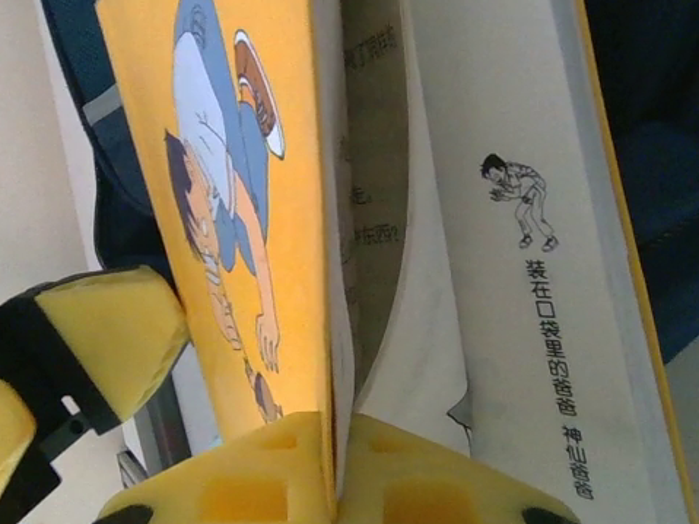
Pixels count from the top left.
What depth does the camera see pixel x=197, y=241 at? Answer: about 150 mm
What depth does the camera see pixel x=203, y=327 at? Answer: about 177 mm
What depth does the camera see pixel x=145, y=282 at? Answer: about 195 mm
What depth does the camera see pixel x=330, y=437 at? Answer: about 72 mm
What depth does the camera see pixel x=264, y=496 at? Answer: about 72 mm
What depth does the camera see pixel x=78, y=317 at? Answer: about 206 mm
